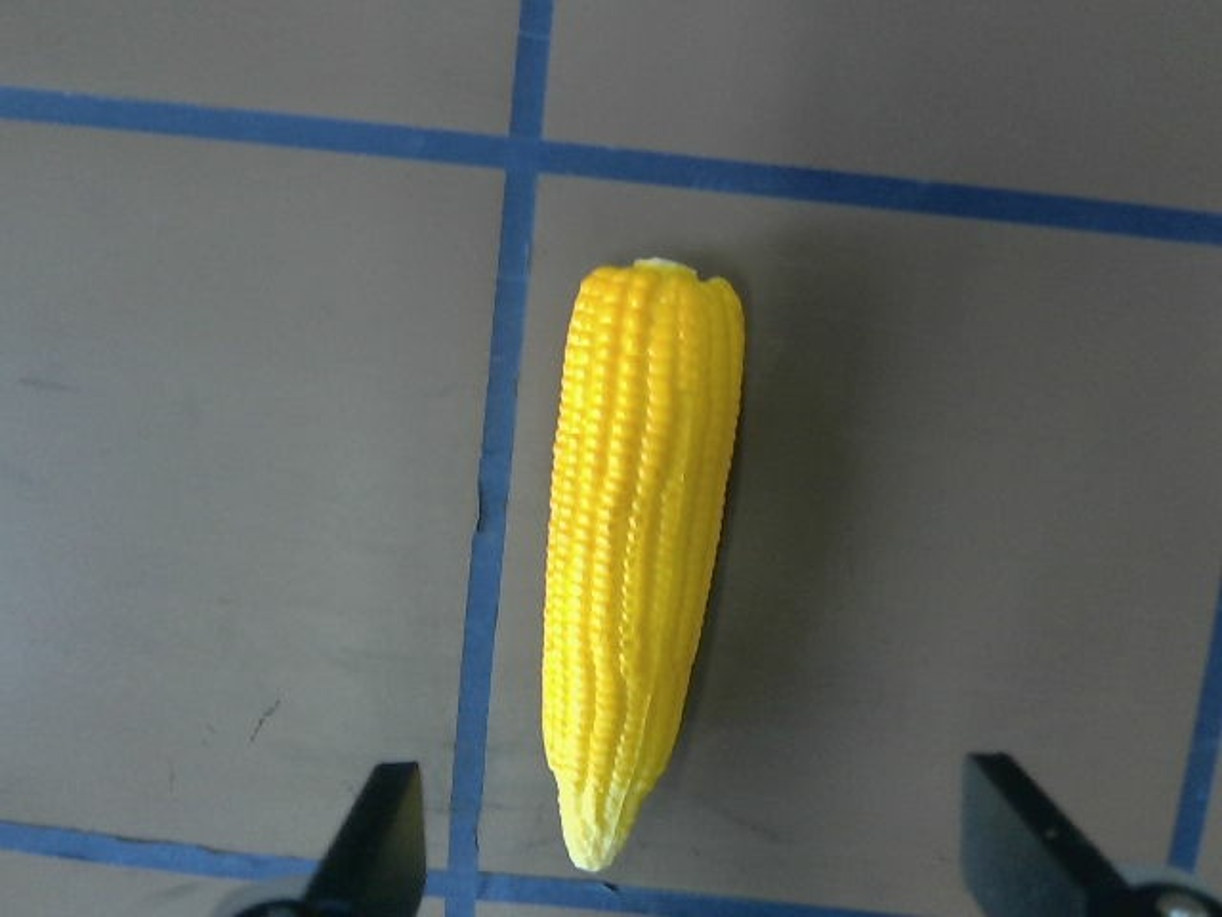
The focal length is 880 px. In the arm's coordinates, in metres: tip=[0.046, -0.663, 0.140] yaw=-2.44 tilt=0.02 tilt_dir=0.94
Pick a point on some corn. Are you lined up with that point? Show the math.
Corn: at (640, 554)
Where the gripper would land: (666, 629)
Error right in the image ≈ -0.007 m
Error up in the image ≈ 0.023 m
Image right, in the arm's axes = (cos(yaw), sin(yaw)) = (cos(-2.44), sin(-2.44)) = (-0.764, -0.645)
Image up, in the arm's axes = (-sin(yaw), cos(yaw)) = (0.645, -0.764)
Move = error right × image right + error up × image up = -0.007 × (-0.764, -0.645) + 0.023 × (0.645, -0.764) = (0.020, -0.013) m
New position = tip + move = (0.046, -0.663) + (0.020, -0.013) = (0.066, -0.676) m
Length of the move = √(0.020² + (-0.013)²) = 0.024 m
Lined up (within 0.02 m)? 0.024 ≥ 0.02, so no
